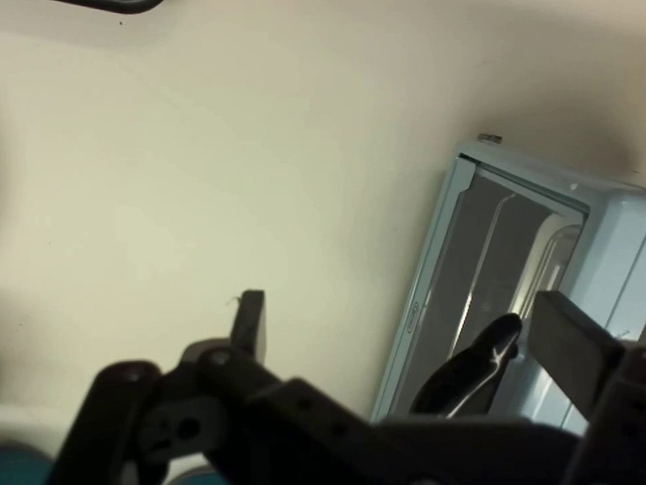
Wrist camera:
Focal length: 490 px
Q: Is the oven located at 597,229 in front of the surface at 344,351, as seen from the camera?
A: Yes
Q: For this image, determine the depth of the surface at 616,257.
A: 0.207 m
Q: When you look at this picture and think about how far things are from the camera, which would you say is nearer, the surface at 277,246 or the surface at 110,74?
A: The surface at 110,74
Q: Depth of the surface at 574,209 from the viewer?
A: 0.227 m
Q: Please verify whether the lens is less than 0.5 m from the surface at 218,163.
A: Yes
